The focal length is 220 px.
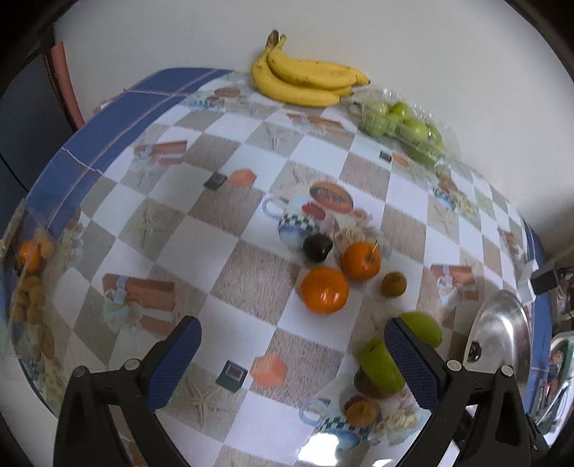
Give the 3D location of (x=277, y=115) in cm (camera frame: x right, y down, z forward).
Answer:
(-2.1, -21.7, 30.1)

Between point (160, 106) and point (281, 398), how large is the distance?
0.487 meters

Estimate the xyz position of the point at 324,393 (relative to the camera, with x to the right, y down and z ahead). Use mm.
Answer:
(29, 124, 164)

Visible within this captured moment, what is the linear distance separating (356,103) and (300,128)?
18.9 centimetres

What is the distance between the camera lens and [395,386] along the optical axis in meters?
0.148

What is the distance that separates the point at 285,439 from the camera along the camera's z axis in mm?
142

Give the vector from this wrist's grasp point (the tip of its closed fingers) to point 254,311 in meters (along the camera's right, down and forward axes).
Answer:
(-0.031, 0.017, 0.057)

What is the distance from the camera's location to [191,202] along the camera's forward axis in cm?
22.2

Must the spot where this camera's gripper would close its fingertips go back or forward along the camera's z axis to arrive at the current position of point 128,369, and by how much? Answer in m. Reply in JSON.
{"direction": "back", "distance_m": 0.073}

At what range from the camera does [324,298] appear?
169 millimetres

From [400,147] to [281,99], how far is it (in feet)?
0.734

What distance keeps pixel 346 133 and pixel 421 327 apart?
294mm

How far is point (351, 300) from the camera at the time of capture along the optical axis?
203 mm

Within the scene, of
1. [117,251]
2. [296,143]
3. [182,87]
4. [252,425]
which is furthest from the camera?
[182,87]

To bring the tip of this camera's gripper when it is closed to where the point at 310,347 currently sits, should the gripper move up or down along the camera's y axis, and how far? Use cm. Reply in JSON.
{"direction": "down", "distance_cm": 4.8}

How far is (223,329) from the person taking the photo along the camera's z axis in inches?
6.96

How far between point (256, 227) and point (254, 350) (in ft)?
0.388

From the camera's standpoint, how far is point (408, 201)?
10.40 inches

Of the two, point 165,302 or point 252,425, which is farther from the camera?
point 165,302

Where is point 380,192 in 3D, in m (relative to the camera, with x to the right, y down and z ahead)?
(0.116, -0.078, 0.262)

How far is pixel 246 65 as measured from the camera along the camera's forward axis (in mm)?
365

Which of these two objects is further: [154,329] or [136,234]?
[136,234]

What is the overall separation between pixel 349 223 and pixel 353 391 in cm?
17.5

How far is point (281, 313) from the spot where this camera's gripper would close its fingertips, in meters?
0.063

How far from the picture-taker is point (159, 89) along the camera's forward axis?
0.326 meters

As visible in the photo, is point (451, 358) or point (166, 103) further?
point (166, 103)

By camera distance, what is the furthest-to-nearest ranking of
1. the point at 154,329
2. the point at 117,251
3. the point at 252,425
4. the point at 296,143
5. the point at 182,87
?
the point at 182,87 > the point at 296,143 > the point at 117,251 > the point at 154,329 > the point at 252,425
